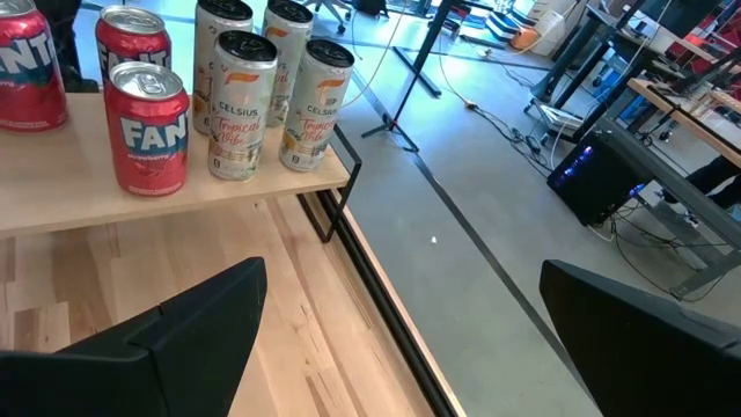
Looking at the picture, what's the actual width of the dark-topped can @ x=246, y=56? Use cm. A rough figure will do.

5

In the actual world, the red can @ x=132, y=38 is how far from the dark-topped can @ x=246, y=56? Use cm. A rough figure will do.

12

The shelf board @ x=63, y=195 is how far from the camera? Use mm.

351

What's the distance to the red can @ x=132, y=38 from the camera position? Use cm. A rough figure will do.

36

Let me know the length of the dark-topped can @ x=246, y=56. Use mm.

159

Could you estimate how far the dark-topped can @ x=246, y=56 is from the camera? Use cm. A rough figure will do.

34

